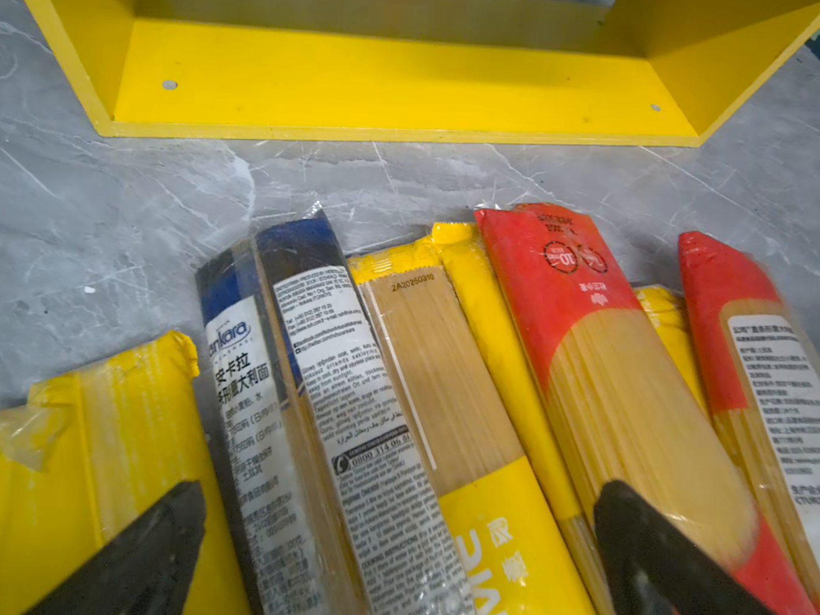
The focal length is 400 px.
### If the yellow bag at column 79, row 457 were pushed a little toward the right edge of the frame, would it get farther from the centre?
No.

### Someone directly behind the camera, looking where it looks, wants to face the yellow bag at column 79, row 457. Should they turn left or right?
Left.

